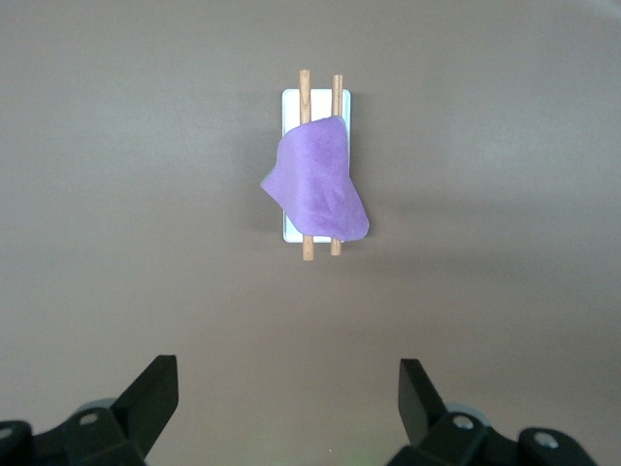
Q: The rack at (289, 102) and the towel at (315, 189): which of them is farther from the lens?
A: The rack is more distant.
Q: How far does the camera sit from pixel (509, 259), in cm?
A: The depth is 63.4 cm.
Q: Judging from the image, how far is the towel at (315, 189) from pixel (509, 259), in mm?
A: They're about 376 mm apart.
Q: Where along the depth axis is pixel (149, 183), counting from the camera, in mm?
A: 609 mm.
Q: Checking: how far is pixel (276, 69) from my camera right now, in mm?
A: Somewhere near 580 mm.
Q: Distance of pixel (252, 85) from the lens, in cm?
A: Around 58.4 cm.
